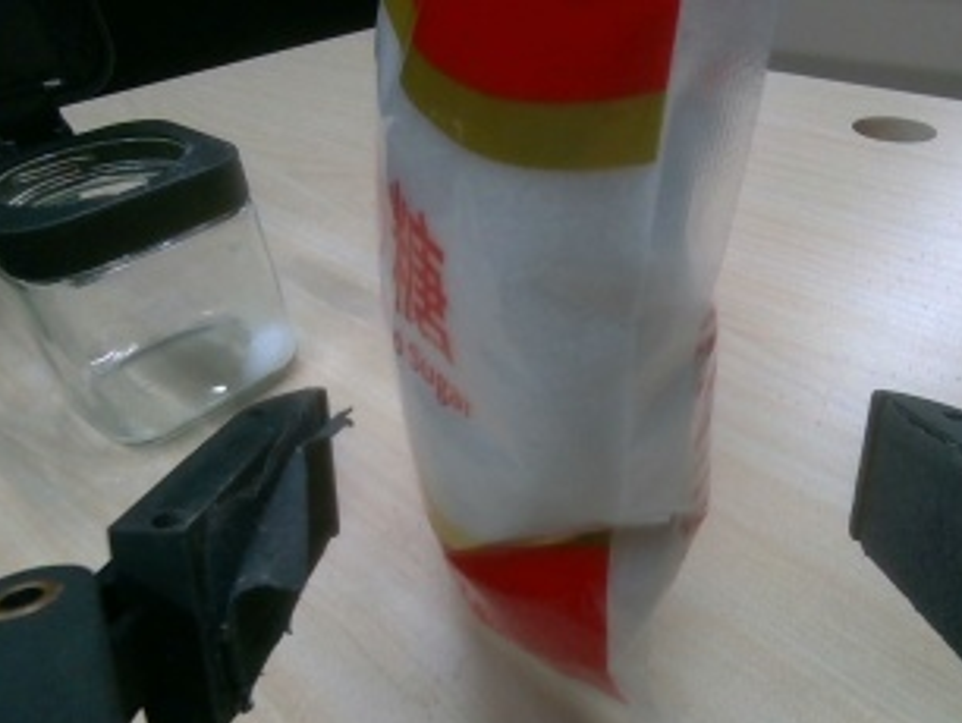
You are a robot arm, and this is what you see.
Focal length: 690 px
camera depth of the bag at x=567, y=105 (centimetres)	7.0
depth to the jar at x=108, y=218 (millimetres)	186
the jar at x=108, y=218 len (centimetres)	10.5
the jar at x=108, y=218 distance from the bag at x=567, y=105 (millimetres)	168
